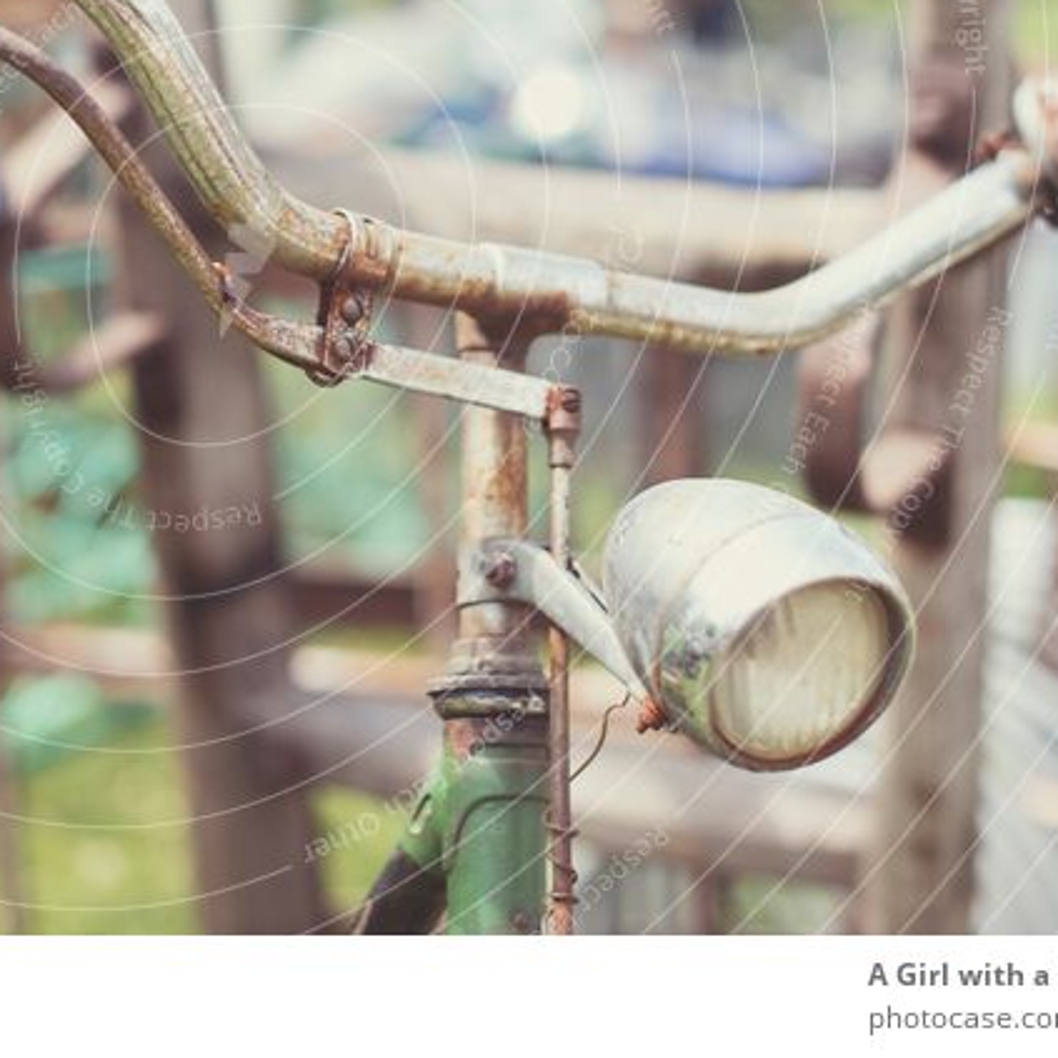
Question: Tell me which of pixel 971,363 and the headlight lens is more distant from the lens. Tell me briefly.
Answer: That's pixel 971,363.

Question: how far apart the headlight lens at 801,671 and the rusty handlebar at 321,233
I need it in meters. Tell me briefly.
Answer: Roughly 0.24 m in a straight line.

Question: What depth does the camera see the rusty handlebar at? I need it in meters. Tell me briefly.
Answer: It's 1.29 m away.

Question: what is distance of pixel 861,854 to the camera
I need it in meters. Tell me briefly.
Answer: 1.86 m, roughly.

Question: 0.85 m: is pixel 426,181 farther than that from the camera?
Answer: yes

